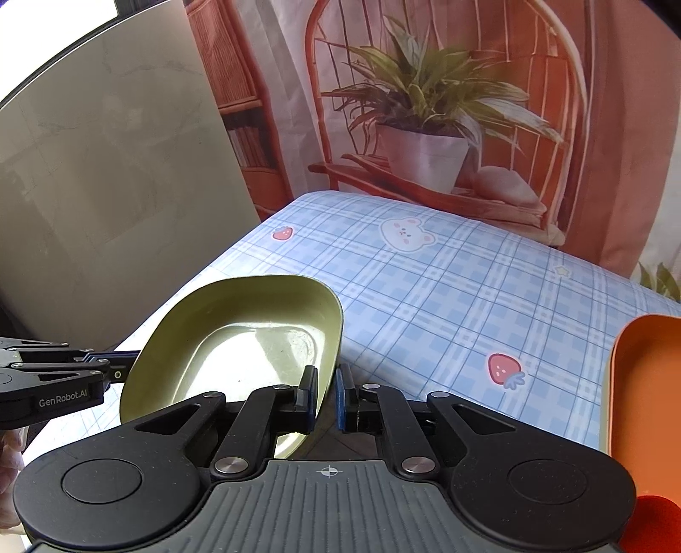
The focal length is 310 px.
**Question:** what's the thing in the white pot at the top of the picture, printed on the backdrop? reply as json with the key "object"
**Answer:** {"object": "leafy plant"}

**Question:** How far away does the table @ [426, 298] sit from the point where this was shot in cm?
**Answer:** Approximately 25.0 cm.

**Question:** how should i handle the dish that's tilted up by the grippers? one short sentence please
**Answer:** grip it firmly by the rim and lower it gently so it doesn't slip or drop.

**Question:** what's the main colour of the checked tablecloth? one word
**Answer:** blue

